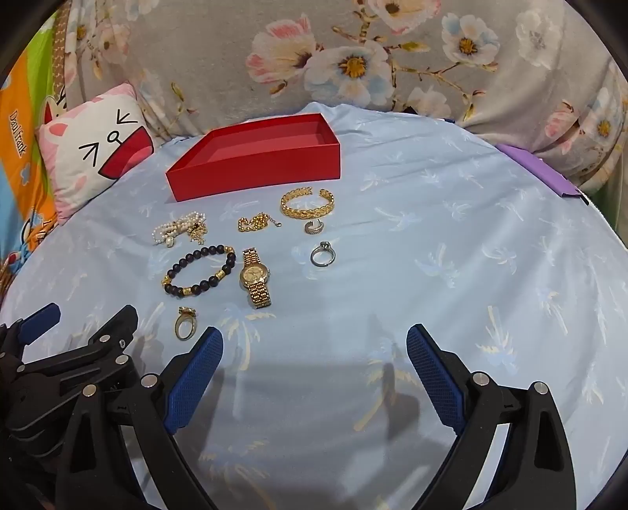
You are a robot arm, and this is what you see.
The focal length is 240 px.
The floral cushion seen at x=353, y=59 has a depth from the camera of 42 centimetres.
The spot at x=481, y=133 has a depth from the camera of 48 centimetres.
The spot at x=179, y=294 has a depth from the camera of 18 centimetres.
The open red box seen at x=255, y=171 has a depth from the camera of 29 centimetres.
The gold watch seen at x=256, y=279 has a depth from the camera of 18 centimetres.
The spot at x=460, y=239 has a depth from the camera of 21 centimetres.
